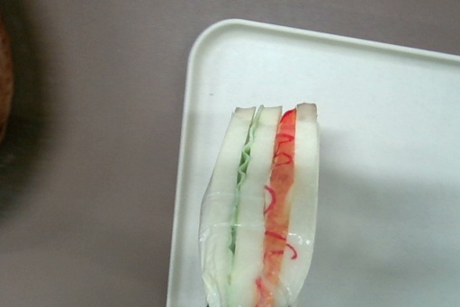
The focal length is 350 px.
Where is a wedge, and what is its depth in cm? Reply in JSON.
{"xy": [261, 244], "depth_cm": 13.8}
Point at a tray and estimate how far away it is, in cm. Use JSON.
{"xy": [436, 209], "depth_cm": 26.9}
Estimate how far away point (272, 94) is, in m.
0.259
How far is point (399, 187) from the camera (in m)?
0.268
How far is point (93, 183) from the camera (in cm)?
29.2
